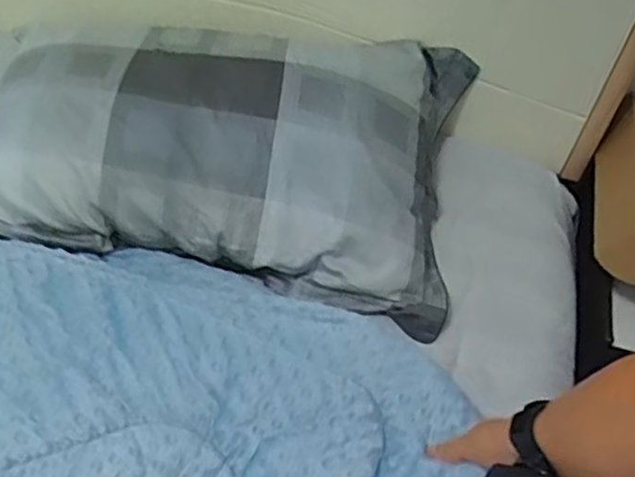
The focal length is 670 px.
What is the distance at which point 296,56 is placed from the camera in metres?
0.899

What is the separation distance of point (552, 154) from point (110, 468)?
0.878 meters

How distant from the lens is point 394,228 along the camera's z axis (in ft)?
2.819

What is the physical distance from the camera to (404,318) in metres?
0.848

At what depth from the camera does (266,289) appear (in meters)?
0.838

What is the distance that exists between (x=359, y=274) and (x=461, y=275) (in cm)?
18.2

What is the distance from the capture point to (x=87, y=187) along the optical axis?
80.5 centimetres

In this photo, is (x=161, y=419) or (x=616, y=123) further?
(x=616, y=123)

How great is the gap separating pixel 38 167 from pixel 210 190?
213 mm

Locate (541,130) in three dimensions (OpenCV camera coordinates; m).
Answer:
(0.364, -0.177, 1.099)

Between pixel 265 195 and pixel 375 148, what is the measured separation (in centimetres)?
15.4

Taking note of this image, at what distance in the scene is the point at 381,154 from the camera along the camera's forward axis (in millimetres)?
855

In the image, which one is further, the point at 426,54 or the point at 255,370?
the point at 426,54

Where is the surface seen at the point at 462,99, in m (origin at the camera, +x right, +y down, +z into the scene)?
(0.227, -0.218, 1.049)

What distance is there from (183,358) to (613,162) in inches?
29.92

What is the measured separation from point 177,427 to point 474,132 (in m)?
0.712

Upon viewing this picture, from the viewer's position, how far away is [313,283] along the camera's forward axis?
2.783ft

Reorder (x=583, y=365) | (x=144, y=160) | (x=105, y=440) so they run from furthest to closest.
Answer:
1. (x=583, y=365)
2. (x=144, y=160)
3. (x=105, y=440)

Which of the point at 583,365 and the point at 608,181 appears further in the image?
the point at 608,181

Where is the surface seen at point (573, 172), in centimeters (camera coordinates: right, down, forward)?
(42.4, -11.0, 112.1)

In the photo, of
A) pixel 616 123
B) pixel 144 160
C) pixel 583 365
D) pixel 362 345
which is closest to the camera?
pixel 362 345

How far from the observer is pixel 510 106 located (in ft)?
3.456

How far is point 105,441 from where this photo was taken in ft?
2.150
